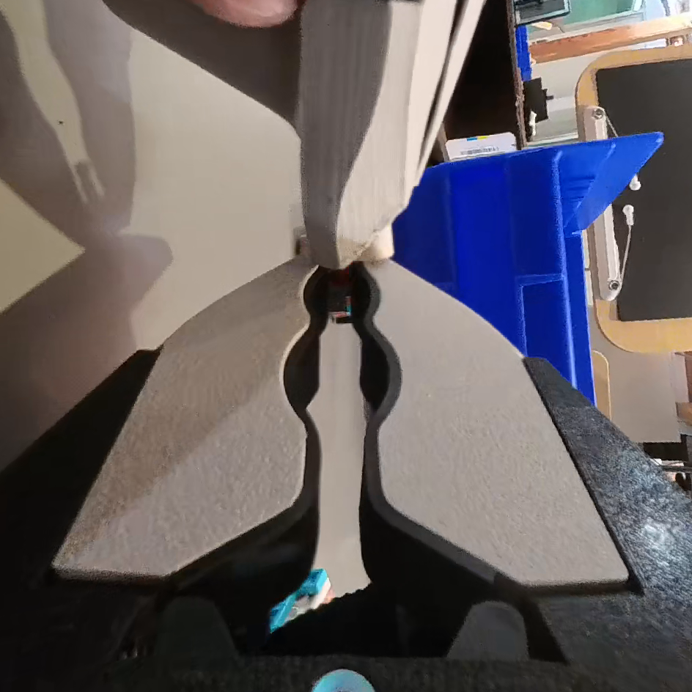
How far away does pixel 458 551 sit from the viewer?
0.069 metres

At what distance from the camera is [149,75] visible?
15.1 cm

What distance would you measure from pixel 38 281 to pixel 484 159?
23.9 cm

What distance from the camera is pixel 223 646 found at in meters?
0.060

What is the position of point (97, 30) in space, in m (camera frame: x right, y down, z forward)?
(-0.059, -0.075, 0.133)

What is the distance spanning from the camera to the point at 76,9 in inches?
4.99

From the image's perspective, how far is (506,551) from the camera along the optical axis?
6.9 cm

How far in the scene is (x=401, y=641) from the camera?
155 millimetres

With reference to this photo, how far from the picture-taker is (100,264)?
5.23 inches

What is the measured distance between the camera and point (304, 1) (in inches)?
2.97

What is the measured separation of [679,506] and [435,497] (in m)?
0.030

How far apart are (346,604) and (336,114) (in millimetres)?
148

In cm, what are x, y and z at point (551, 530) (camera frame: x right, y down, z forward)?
(2.4, 2.1, 7.2)

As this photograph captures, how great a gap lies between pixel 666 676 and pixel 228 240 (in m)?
0.159

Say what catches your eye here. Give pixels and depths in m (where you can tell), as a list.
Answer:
- white label (480, 146)
- blue bin (516, 249): 0.291 m
